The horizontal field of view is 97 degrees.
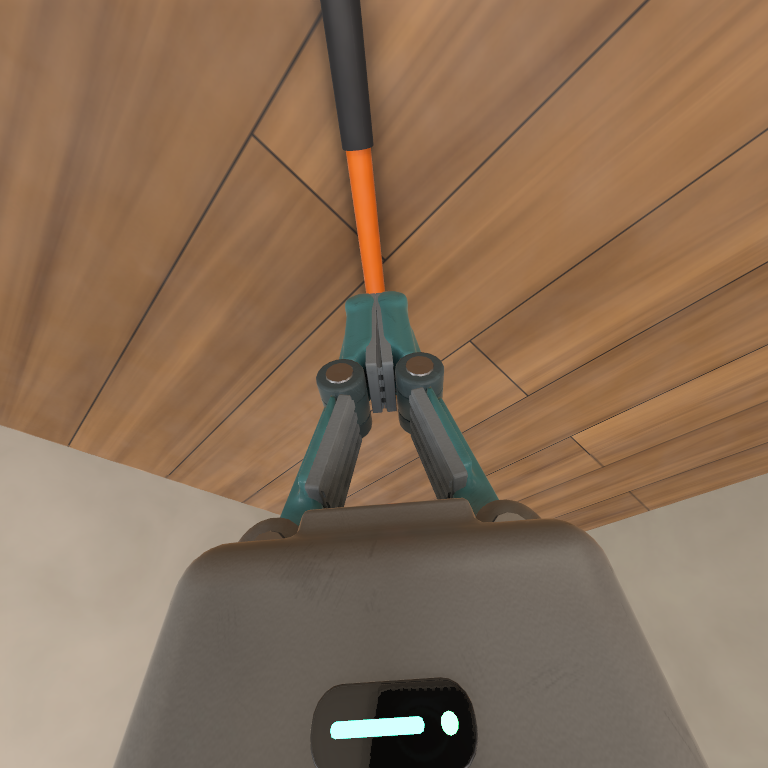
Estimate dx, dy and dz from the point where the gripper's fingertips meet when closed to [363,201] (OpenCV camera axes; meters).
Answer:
(-0.009, -0.074, 0.037)

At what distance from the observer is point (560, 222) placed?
0.195 metres

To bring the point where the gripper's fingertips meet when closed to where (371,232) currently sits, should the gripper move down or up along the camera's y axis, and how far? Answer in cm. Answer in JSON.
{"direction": "up", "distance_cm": 6.3}

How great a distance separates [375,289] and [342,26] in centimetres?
11.1

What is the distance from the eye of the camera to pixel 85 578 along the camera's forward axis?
1044 millimetres

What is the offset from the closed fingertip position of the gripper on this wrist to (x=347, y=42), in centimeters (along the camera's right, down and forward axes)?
(-1.2, -11.4, -0.4)

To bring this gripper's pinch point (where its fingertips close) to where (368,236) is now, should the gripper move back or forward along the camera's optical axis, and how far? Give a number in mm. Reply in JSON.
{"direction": "forward", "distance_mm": 49}

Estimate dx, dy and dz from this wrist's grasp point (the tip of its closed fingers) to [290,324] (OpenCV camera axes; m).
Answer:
(-0.064, -0.023, 0.101)

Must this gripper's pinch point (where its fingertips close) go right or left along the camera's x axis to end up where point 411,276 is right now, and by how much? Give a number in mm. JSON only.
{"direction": "right", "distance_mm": 19}

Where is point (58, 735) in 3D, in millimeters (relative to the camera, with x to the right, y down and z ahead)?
(-832, 898, 859)

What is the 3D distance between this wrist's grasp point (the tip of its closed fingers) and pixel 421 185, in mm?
99

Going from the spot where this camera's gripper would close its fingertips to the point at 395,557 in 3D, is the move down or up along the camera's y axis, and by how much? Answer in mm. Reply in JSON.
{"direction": "down", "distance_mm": 46}

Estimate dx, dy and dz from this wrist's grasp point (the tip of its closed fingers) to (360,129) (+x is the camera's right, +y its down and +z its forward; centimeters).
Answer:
(-0.9, -9.5, 1.5)

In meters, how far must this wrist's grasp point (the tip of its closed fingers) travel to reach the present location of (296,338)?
0.126

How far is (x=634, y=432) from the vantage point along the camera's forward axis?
0.346 m

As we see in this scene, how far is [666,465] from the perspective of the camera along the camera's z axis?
39.6cm

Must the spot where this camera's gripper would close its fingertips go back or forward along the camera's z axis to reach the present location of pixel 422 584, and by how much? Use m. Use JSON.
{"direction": "back", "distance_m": 0.086}

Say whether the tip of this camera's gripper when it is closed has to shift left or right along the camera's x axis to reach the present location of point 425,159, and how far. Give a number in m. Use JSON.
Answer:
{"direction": "right", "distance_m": 0.023}
